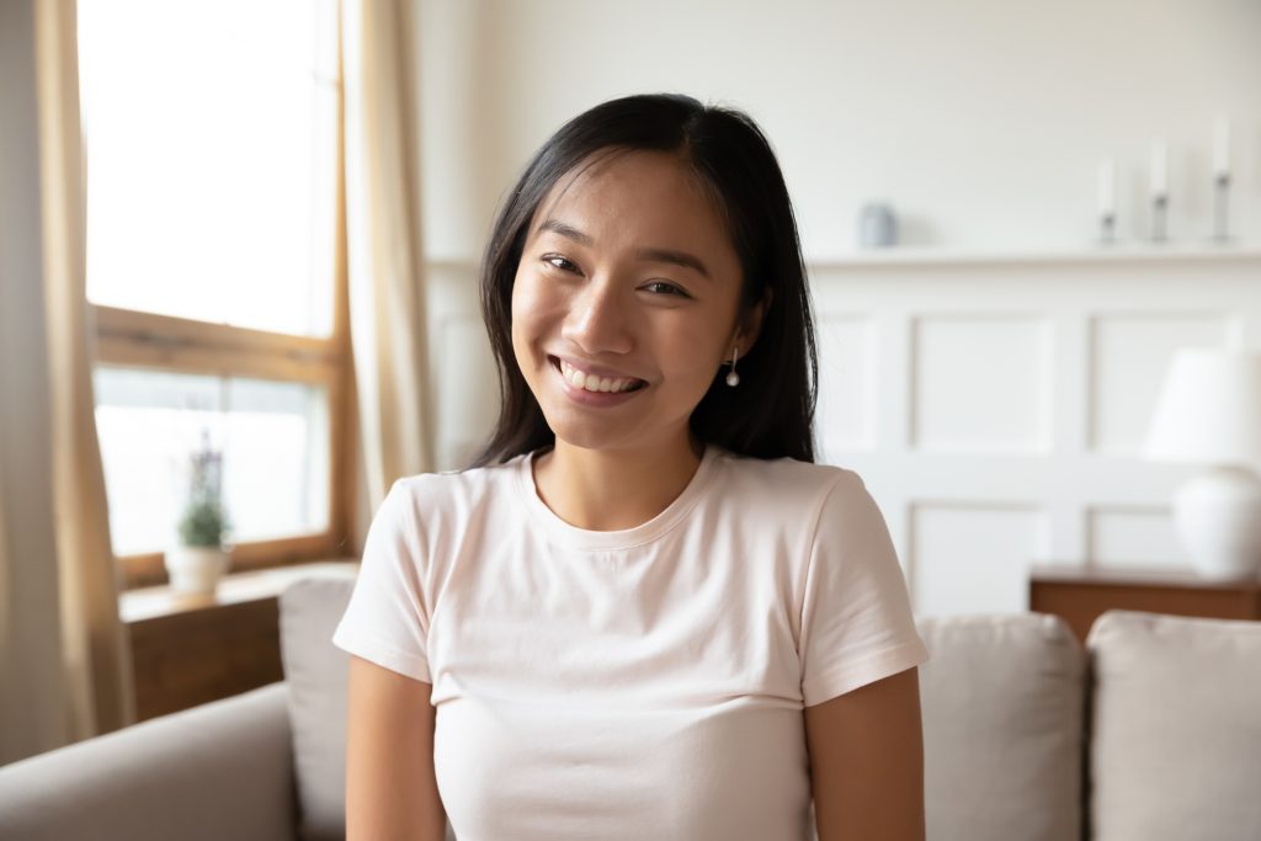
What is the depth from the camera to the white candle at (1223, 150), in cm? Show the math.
Edge pixels: (1222, 117), (1222, 176)
Physical span across the line of sight ~ 16.7 cm
Span in the image = 176 - 117 = 59 px
Focal length ~ 1260 px
Depth = focal length * physical span / span in the image = 1260 * 16.7 / 59 = 356.6 cm
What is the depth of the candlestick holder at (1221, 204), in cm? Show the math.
Edge pixels: (1221, 174), (1221, 243)
Physical span across the line of sight ~ 19.9 cm
Span in the image = 243 - 174 = 69 px
Depth = focal length * physical span / span in the image = 1260 * 19.9 / 69 = 363.4 cm
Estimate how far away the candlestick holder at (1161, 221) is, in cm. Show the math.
Edge pixels: (1159, 193), (1159, 243)
Physical span across the line of sight ~ 14.5 cm
Span in the image = 243 - 193 = 50 px
Depth = focal length * physical span / span in the image = 1260 * 14.5 / 50 = 365.4 cm
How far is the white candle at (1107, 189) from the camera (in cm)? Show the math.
Edge pixels: (1107, 158), (1107, 214)
Physical span across the line of sight ~ 16.0 cm
Span in the image = 214 - 158 = 56 px
Depth = focal length * physical span / span in the image = 1260 * 16.0 / 56 = 360.0 cm
